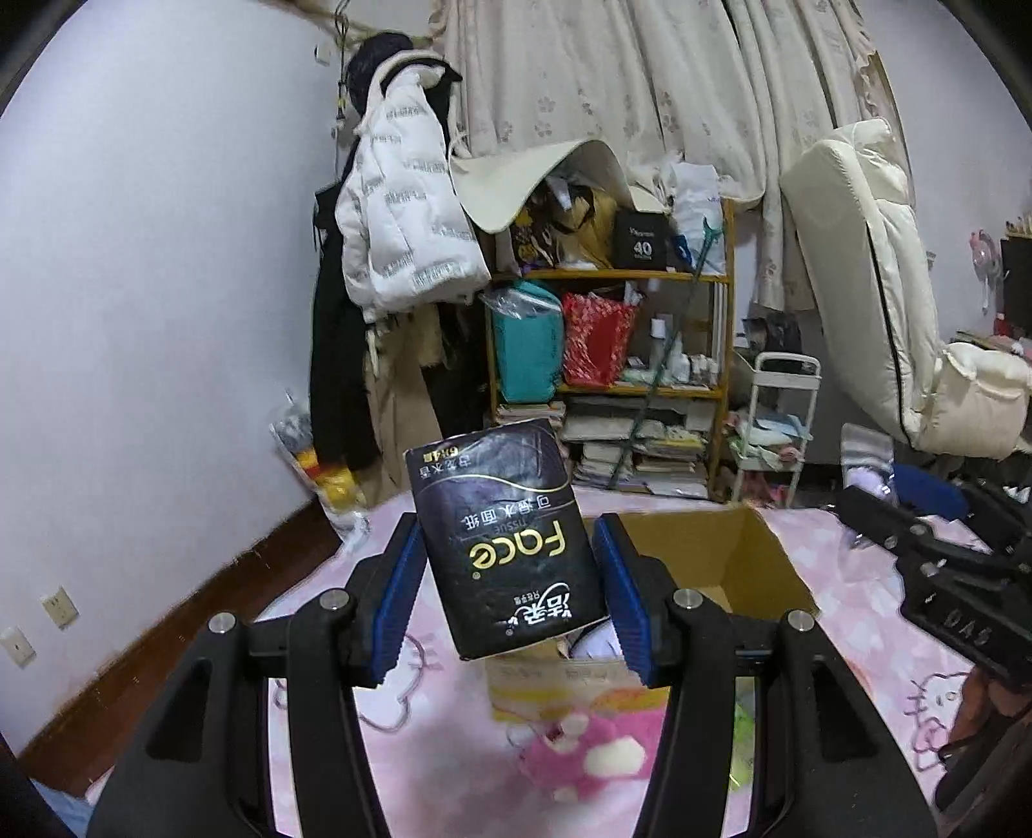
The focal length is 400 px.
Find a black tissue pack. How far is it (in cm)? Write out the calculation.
Location: (514, 568)
Opposite edges: (429, 559), (580, 514)
Apparent size = √((580 - 429)² + (559 - 514)²) = 158 px
Actual size ≈ 4.4 cm
Depth = focal length · actual size / apparent size = 400 · 4.4 / 158 = 11.1 cm
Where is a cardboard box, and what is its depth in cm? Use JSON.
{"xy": [725, 554], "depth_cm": 34.3}
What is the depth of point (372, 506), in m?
1.150
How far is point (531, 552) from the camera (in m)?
0.103
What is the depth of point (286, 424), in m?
1.003
